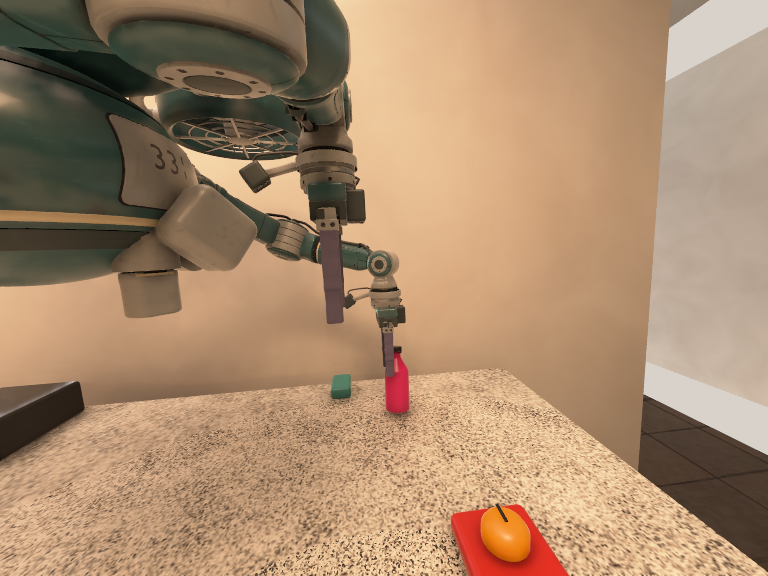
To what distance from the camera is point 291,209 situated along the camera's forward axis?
2.879ft

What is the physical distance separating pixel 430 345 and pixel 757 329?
292.5cm

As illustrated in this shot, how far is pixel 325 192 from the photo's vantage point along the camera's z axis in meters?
0.310

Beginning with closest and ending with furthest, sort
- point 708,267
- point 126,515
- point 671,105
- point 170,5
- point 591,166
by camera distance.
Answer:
point 170,5 < point 126,515 < point 591,166 < point 708,267 < point 671,105

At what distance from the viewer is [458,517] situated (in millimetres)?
372

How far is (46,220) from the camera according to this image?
223 millimetres

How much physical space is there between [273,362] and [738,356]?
346.1cm

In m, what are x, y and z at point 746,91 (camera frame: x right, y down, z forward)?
(2.688, -1.457, 2.208)

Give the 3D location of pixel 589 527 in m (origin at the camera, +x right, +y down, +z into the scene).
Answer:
(0.261, 0.304, 0.378)

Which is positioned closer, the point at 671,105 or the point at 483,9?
the point at 483,9

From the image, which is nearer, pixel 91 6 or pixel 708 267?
pixel 91 6

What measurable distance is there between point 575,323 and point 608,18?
953 mm

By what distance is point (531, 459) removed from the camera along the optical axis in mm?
501

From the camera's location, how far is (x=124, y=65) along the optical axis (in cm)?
27.5

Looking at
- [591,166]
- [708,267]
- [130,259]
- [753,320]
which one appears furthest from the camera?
[708,267]

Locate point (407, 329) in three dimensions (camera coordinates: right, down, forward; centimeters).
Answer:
(7.6, 13.4, 96.3)

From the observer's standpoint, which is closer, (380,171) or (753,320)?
(380,171)

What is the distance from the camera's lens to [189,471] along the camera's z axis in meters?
0.511

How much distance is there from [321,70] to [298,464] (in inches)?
22.15

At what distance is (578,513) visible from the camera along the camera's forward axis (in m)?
0.398

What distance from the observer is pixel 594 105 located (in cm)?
93.8

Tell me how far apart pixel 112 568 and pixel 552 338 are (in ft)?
3.724

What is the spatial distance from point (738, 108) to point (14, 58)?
378.7 cm
